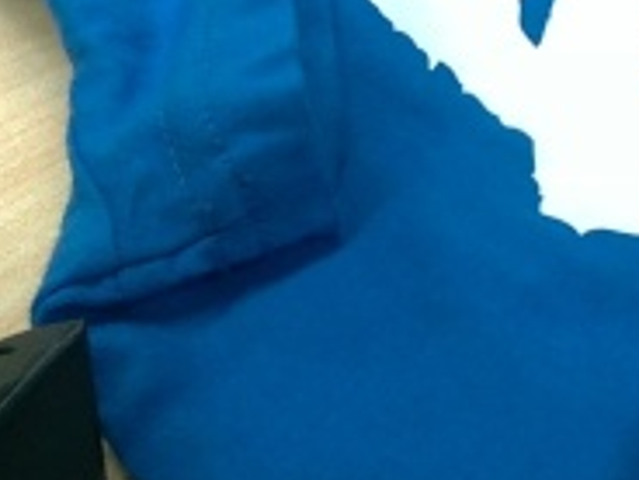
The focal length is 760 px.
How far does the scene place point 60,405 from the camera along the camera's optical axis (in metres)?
0.08

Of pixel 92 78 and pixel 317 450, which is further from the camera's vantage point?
pixel 92 78

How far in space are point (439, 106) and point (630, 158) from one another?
0.03 meters

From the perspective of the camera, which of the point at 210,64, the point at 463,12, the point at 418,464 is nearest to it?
the point at 418,464

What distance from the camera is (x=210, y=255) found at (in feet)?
0.32

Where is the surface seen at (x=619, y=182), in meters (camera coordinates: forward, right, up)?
(0.105, 0.043, 0.008)

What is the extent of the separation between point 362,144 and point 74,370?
52 millimetres

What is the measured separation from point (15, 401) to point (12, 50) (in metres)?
0.09

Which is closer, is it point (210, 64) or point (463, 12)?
point (210, 64)

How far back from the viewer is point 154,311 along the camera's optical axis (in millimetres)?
98

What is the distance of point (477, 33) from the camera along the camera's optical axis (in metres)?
0.12

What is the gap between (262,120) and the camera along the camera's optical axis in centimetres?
9.9

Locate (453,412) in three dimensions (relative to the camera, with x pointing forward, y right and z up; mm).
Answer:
(89, 16, -21)

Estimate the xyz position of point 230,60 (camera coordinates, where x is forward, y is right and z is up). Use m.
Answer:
(0.105, -0.012, 0.024)

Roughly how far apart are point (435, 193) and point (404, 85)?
0.072 ft

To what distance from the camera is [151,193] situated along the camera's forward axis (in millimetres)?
100

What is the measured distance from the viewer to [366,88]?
0.12 metres

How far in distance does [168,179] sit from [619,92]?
0.229 feet

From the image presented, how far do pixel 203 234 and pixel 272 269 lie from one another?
0.01m

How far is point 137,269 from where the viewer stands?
3.86 inches

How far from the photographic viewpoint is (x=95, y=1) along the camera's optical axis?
0.411 ft

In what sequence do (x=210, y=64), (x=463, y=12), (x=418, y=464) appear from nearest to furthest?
(x=418, y=464), (x=210, y=64), (x=463, y=12)

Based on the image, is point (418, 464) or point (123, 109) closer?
point (418, 464)
